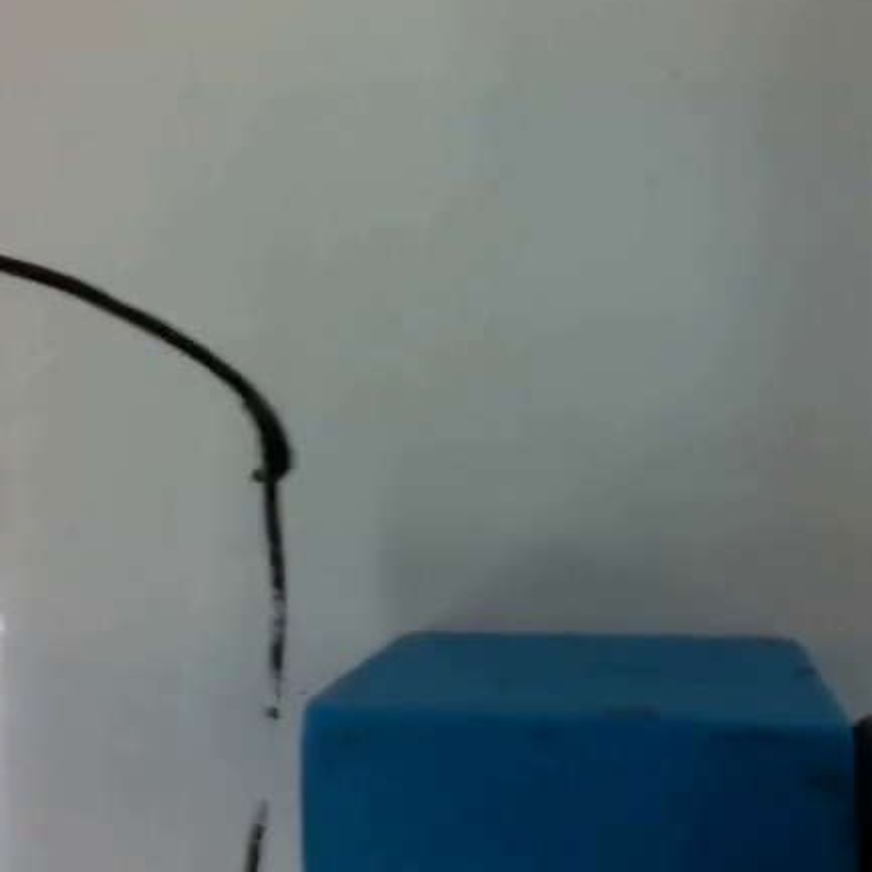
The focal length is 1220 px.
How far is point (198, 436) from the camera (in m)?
0.170
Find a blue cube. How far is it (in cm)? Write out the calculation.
Location: (496, 778)
Edges: (303, 776), (852, 776)
Apparent size = 852 − 303 = 549 px
Real size ≈ 4.9 cm
Depth = focal length × real size / apparent size = 1220 × 4.9 / 549 = 10.9 cm
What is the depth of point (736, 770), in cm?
10.7
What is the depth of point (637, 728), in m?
0.109
